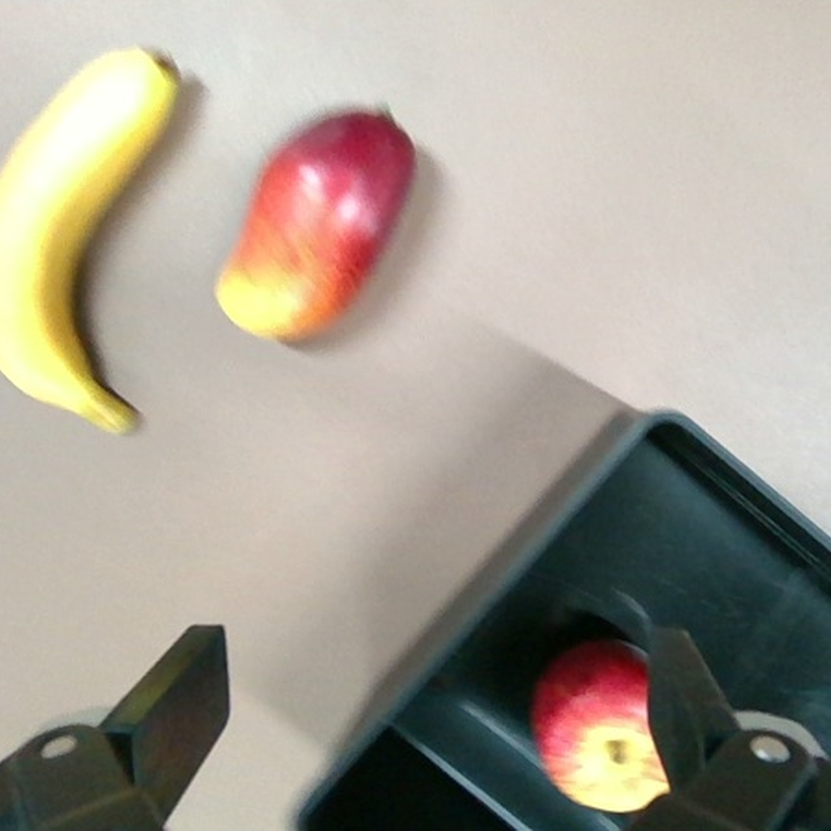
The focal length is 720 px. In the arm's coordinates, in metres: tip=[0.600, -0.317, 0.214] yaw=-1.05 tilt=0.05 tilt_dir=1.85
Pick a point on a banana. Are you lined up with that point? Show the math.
Banana: pixel (54, 242)
Spot straight below the gripper: (484, 482)
Error right in the picture ≈ -0.213 m
Error up in the picture ≈ 0.127 m
Picture right, in the arm's axes = (cos(yaw), sin(yaw)) = (cos(-1.05), sin(-1.05)) = (0.498, -0.867)
Picture up, in the arm's axes = (-sin(yaw), cos(yaw)) = (0.867, 0.498)
Move = error right × picture right + error up × picture up = -0.213 × (0.498, -0.867) + 0.127 × (0.867, 0.498) = (0.004, 0.248) m
Goal = tip + move = (0.600, -0.317) + (0.004, 0.248) = (0.604, -0.069) m
Distance to move = √(0.004² + 0.248²) = 0.248 m
Lined up (within 0.02 m)? 0.248 ≥ 0.02, so no
